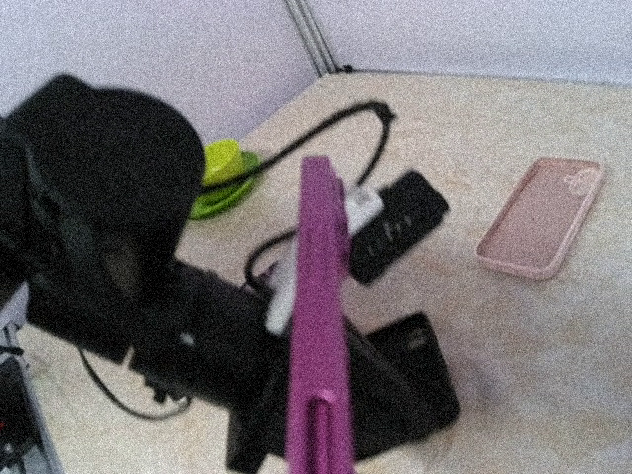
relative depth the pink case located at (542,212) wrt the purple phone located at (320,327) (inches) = 14.0
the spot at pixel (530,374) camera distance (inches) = 12.9
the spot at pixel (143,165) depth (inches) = 6.0
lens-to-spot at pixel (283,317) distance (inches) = 8.4
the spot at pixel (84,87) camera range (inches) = 6.2
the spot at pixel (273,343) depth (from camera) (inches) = 8.5
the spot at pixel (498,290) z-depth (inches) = 15.5
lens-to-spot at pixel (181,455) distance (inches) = 15.7
